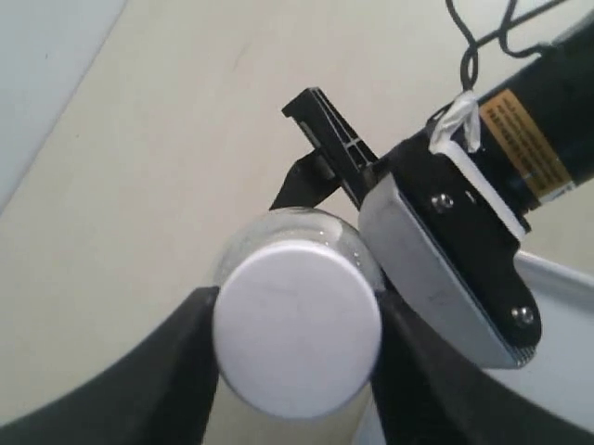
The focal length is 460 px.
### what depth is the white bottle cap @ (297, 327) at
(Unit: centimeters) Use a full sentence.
From the viewpoint of this photo, the white bottle cap @ (297, 327) is 10 centimeters away.

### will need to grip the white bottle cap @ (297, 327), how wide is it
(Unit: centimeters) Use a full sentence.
Width-wise, the white bottle cap @ (297, 327) comes in at 4 centimeters.

